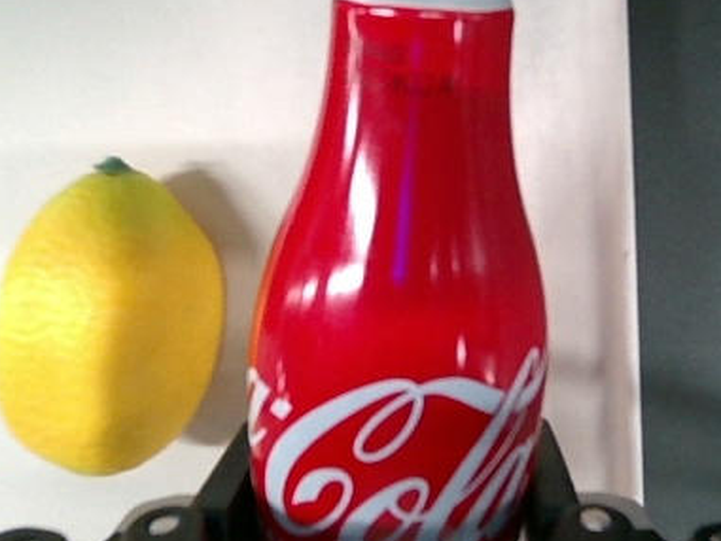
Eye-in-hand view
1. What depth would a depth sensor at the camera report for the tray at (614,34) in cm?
Roughly 16.5 cm.
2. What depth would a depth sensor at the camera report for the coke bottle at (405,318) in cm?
Roughly 10.1 cm.
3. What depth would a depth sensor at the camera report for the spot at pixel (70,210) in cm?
Roughly 17.9 cm.
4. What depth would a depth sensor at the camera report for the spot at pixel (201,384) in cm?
Roughly 20.2 cm.
